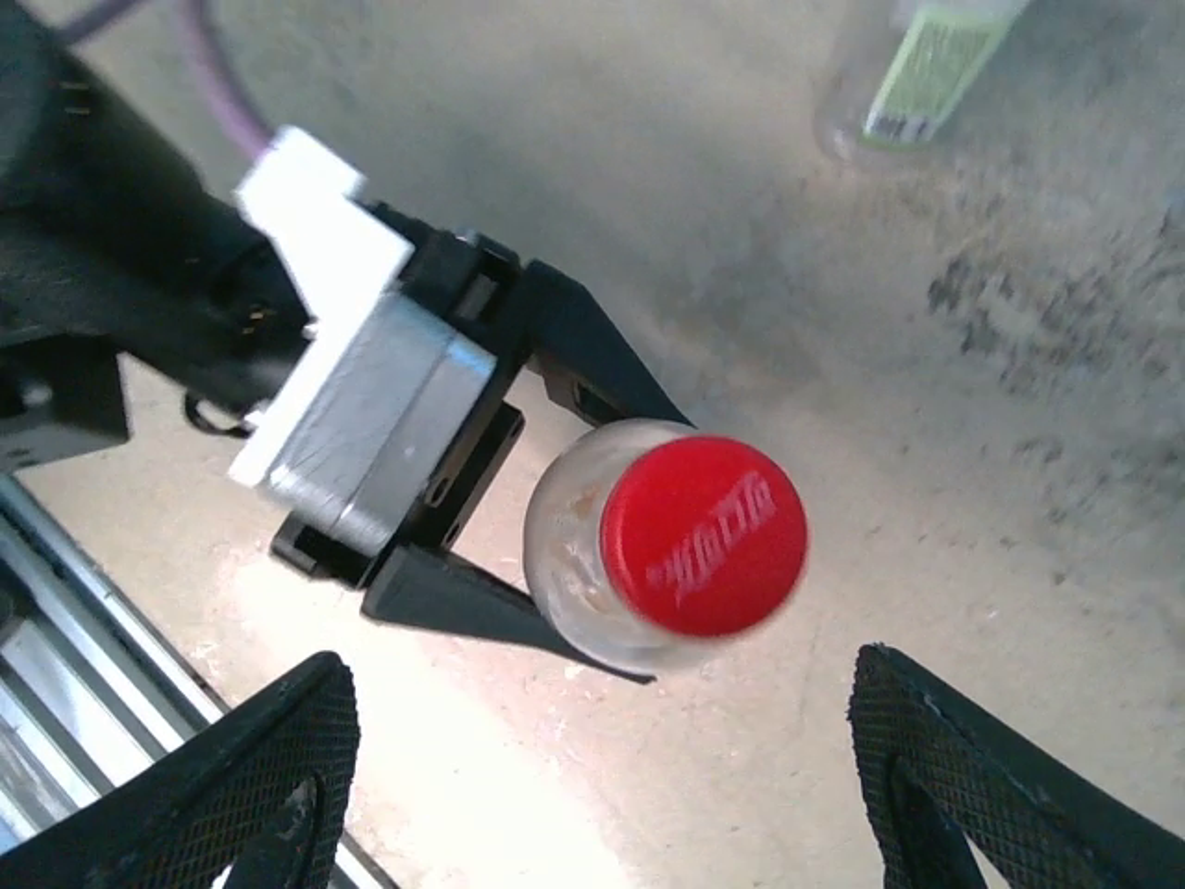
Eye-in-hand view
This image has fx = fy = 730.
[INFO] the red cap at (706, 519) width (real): 3 centimetres
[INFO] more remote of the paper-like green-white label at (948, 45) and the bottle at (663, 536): the paper-like green-white label
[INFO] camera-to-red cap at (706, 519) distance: 10 centimetres
